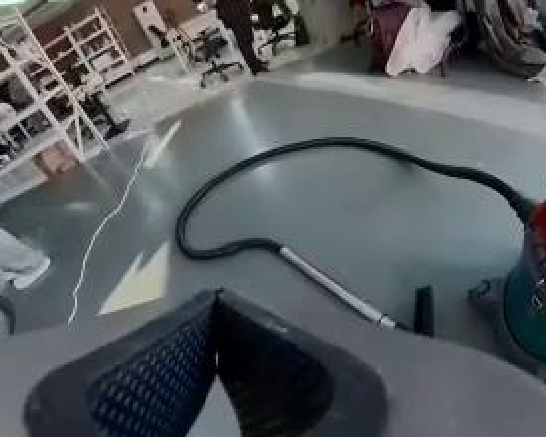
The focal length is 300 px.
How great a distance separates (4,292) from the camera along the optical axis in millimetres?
1457

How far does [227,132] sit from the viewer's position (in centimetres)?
198.6

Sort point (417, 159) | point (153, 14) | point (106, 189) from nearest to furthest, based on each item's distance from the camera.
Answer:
point (417, 159), point (106, 189), point (153, 14)

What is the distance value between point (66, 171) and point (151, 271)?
206.2cm

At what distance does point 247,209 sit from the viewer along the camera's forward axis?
53.93 inches

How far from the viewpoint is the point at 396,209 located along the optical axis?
111.1cm

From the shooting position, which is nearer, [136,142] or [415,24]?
[415,24]

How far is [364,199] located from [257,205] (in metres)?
0.46

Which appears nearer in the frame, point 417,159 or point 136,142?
point 417,159

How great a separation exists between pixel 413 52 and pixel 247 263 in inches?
59.60

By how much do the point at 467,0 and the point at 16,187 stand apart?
4272 mm

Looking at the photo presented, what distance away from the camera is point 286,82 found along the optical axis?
2227 millimetres

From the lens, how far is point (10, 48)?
5.667ft

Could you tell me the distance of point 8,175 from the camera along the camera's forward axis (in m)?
2.59

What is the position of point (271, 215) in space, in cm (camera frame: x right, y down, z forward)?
(-0.8, -1.1, 130.0)

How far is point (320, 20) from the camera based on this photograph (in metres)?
2.69

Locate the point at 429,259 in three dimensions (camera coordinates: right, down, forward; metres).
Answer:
(0.493, 0.141, 0.943)

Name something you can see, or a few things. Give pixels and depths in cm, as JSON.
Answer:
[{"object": "nozzle", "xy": [421, 312], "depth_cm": 78.4}, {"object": "wand", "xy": [340, 289], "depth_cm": 96.8}]
